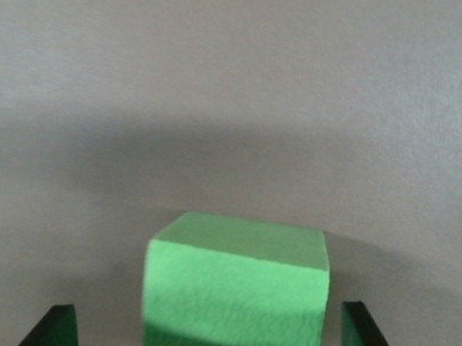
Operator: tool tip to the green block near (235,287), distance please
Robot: 0.027 m
